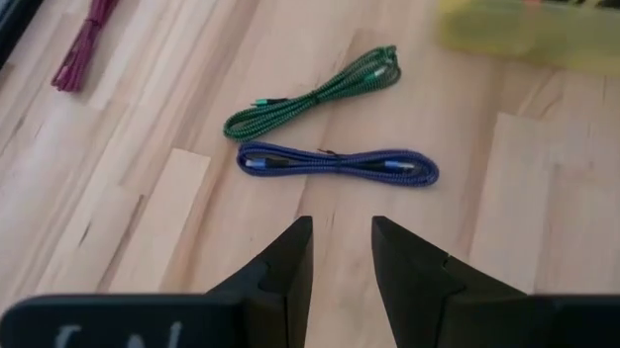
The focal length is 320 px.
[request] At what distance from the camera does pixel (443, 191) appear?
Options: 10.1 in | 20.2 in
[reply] 10.1 in
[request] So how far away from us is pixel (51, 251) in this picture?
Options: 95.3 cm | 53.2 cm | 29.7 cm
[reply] 29.7 cm
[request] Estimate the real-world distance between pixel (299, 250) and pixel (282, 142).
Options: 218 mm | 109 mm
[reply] 218 mm
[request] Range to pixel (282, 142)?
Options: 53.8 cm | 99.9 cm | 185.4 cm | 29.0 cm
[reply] 29.0 cm
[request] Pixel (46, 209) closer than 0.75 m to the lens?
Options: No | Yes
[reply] Yes
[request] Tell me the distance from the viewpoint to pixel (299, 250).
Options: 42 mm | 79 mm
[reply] 79 mm
